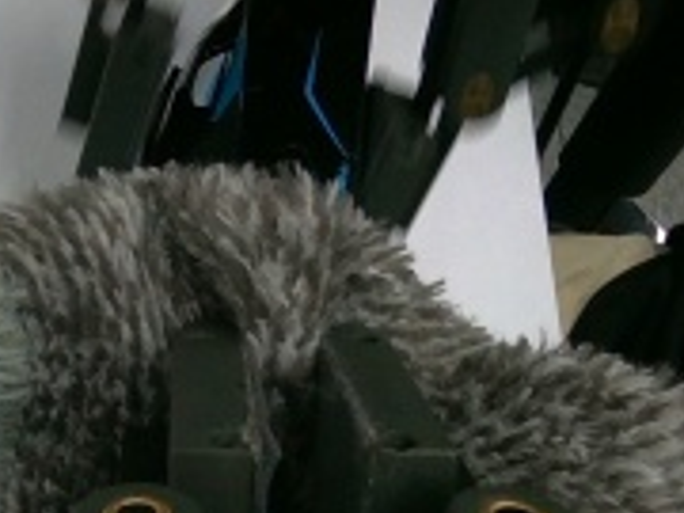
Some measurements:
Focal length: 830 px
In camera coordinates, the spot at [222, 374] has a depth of 8.9 cm.
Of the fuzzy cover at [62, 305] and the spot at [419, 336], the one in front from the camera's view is the fuzzy cover at [62, 305].
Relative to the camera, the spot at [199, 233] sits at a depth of 10.3 cm.
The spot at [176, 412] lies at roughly 8.1 cm from the camera.
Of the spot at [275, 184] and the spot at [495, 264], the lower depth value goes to the spot at [275, 184].
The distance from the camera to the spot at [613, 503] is 9.4 cm.
